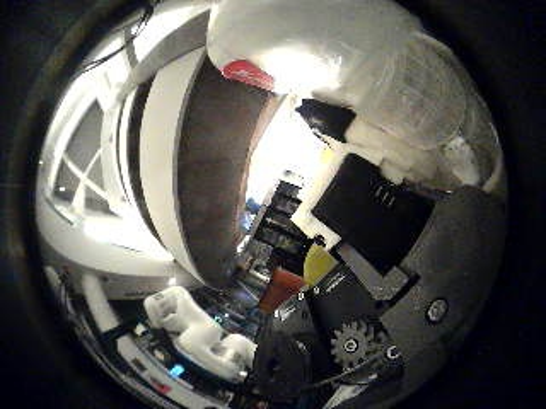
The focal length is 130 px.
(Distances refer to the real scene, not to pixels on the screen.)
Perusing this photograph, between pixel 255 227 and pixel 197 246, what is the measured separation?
4.965 ft

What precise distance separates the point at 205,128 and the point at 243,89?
709mm

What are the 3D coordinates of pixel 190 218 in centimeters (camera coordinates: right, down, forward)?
(-120.2, 25.0, 171.0)

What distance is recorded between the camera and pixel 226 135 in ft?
4.977

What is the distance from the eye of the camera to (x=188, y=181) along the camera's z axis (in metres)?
1.418

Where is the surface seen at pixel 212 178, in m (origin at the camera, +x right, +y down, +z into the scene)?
(-0.838, -0.337, 1.716)

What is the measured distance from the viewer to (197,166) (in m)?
1.411

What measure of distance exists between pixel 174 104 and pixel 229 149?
922mm

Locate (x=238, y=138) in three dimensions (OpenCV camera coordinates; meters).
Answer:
(-0.486, -0.903, 1.714)

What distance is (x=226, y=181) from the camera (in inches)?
77.65

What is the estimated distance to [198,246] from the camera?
211.2cm

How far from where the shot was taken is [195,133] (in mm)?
1169

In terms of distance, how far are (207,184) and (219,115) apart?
0.931 m

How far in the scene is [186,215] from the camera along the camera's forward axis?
163.1 cm

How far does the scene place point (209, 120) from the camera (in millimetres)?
1206

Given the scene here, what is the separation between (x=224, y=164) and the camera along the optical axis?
1.766 m

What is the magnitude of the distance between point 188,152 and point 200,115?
1.399 ft

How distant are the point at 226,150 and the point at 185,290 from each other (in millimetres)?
1689
